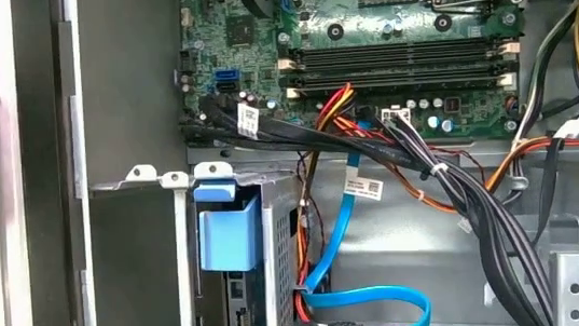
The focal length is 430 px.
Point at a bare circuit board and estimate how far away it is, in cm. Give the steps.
Position in the image: (342, 15)
Endpoints: (182, 26), (521, 26)
Apparent size = 521 - 182 = 339 px
Real size: about 24.4 cm
Distance from the camera = focal length * real size / apparent size = 430 * 24.4 / 339 = 30.9 cm
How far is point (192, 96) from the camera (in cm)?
33.2
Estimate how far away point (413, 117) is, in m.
0.302
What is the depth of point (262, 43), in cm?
32.1
